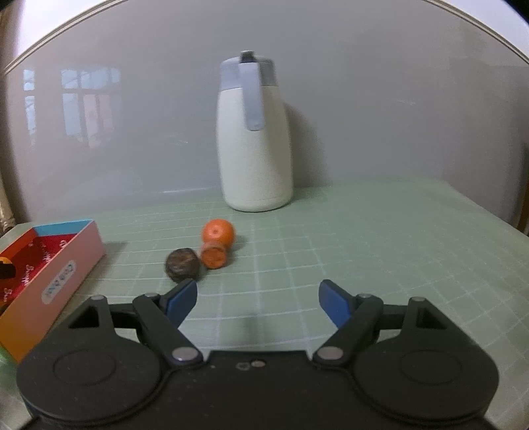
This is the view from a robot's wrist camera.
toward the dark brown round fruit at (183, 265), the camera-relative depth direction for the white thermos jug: closer
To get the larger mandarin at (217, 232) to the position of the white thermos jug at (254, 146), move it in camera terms 4 centimetres to the right, 13 centimetres up and 7 centimetres forward.
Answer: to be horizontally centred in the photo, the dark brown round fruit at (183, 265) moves right.
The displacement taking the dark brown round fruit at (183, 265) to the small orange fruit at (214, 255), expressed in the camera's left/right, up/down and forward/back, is 3 centimetres to the right, 1 centimetre up and 2 centimetres forward.
